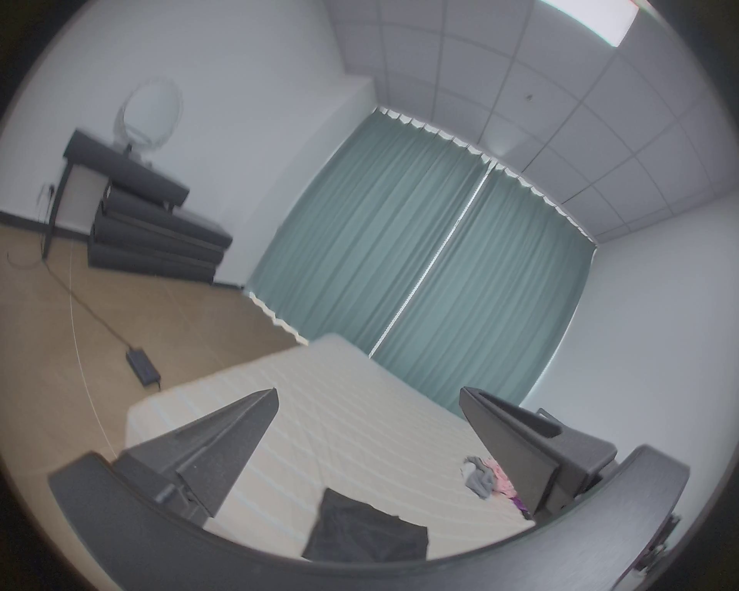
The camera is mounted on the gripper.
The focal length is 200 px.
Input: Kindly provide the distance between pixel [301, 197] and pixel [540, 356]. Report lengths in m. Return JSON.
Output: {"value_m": 3.19}
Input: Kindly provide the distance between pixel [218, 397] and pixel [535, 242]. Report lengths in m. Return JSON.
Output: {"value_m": 2.68}
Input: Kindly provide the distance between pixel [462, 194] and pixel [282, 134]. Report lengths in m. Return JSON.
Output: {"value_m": 2.02}
